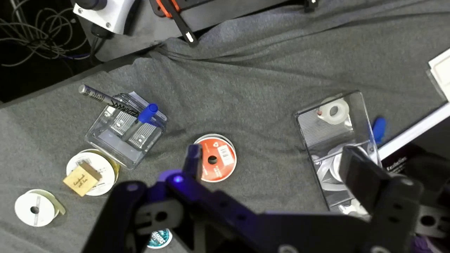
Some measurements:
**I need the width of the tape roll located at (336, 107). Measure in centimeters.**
6.0 cm wide.

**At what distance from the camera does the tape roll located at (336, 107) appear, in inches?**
Maybe 21.1 in.

